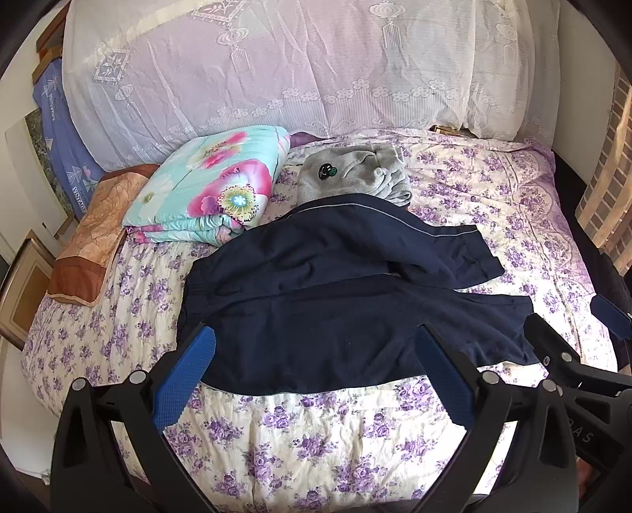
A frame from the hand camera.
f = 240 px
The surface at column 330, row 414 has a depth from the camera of 0.335 metres.
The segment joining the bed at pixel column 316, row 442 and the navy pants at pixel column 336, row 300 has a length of 0.258 metres.
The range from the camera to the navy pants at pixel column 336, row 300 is 0.448 metres.
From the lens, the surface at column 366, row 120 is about 0.681 metres away.
